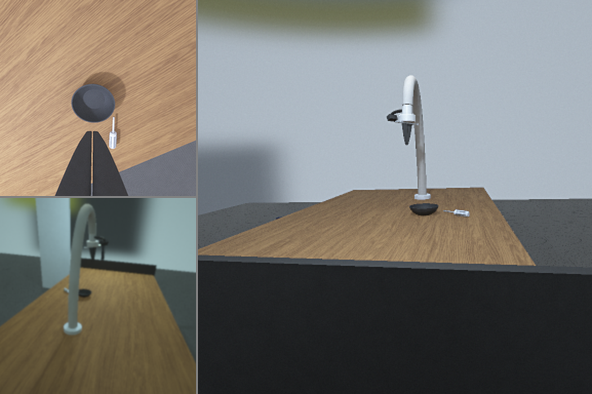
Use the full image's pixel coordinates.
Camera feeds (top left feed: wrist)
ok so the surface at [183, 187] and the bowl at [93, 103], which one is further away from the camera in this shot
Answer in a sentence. Between the surface at [183, 187] and the bowl at [93, 103], the one lying at greater depth is the surface at [183, 187].
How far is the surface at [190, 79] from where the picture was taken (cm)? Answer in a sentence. Seen from the camera, the surface at [190, 79] lies at a depth of 40 cm.
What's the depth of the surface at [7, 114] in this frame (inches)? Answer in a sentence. The camera is separated from the surface at [7, 114] by 19 in.
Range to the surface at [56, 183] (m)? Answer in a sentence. Relative to the camera, the surface at [56, 183] sits at a depth of 0.63 m.
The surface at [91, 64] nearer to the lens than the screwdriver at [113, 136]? yes
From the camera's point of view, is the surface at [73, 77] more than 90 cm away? no
